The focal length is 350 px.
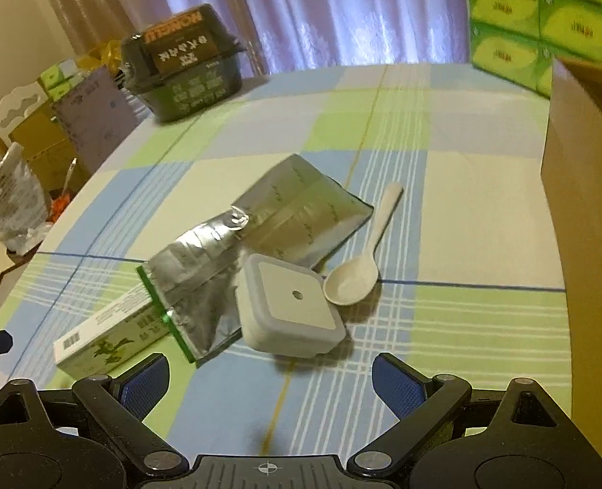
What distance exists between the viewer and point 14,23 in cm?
110.1

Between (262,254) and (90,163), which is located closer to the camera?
(262,254)

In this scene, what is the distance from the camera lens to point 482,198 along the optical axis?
29.9 centimetres

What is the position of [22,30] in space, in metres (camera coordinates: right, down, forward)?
(-1.352, -1.136, 1.163)

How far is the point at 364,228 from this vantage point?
0.30 m

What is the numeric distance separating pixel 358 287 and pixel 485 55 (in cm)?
46.7

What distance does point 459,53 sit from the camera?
1180mm

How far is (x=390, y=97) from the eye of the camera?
46.6cm

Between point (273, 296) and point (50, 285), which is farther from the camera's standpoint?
point (50, 285)

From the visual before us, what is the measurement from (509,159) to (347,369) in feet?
0.91

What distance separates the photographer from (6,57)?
44.38 inches

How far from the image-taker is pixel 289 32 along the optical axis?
1287 mm

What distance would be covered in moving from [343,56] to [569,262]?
1.40 meters

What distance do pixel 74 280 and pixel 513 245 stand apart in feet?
1.45

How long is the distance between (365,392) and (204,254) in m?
0.14

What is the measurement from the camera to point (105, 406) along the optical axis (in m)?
0.07

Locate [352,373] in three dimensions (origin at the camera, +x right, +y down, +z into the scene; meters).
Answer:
(0.034, 0.082, 0.218)

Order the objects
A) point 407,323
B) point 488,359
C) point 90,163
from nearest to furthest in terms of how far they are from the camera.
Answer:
point 488,359
point 407,323
point 90,163

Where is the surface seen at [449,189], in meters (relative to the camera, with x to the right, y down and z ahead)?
(0.140, -0.053, 0.316)

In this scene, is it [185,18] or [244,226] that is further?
[185,18]

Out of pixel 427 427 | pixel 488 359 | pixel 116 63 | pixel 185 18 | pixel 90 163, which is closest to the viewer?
pixel 427 427

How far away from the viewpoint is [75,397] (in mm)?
71

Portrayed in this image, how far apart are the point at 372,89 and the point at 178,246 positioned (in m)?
0.39
